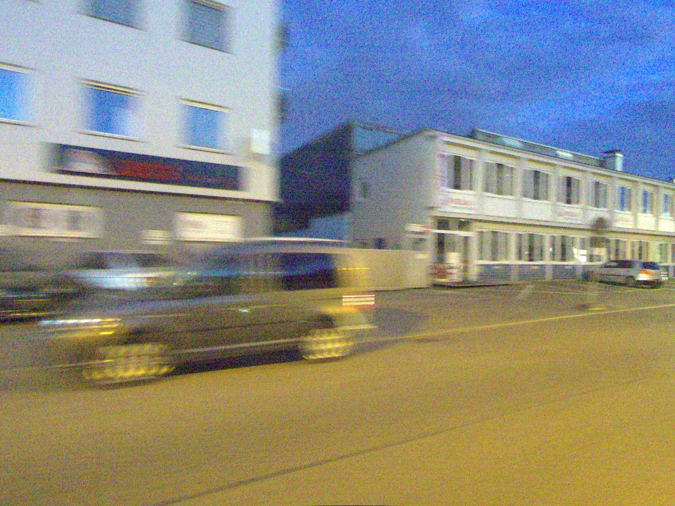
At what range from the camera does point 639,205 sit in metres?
28.0

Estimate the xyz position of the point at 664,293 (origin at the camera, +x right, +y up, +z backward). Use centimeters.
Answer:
(1493, -177, -1835)

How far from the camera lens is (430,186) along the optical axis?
18.9 m

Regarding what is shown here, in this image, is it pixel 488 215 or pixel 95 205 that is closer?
pixel 95 205

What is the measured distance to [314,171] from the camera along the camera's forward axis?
29.2 m

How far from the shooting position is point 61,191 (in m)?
12.3

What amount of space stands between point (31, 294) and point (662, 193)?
121 ft

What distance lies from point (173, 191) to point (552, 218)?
19862 mm

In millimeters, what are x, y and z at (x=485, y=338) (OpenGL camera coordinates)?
(3035, -1682, -8399)

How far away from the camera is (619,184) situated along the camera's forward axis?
2653 centimetres

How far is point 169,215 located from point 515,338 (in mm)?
10887

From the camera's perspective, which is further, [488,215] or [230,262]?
[488,215]

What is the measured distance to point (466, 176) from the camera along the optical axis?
786 inches

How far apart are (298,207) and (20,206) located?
2058 centimetres

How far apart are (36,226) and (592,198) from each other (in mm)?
27721

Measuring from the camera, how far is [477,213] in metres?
20.1

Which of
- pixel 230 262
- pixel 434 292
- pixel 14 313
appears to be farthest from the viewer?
pixel 434 292

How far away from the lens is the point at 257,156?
48.3 ft

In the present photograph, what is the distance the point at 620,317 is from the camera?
36.9ft

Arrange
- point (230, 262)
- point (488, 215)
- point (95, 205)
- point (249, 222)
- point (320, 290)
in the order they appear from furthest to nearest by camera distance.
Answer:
point (488, 215), point (249, 222), point (95, 205), point (230, 262), point (320, 290)

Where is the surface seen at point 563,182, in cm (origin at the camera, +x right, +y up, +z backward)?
(1317, 396, -2372)

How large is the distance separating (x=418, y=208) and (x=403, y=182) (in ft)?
5.90
